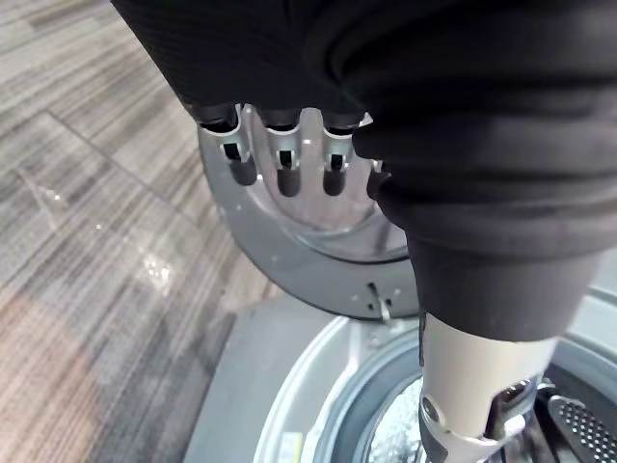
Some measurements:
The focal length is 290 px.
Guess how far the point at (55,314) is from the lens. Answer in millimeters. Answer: About 380 mm.
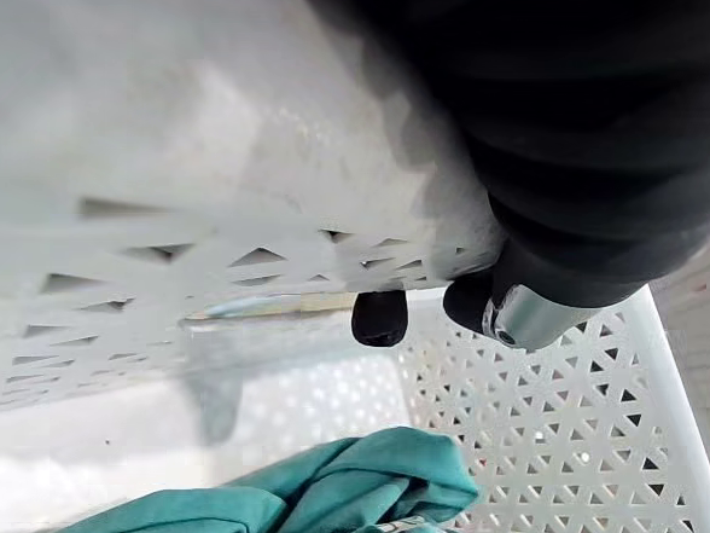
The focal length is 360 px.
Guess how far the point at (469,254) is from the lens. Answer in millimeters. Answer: About 94 mm.
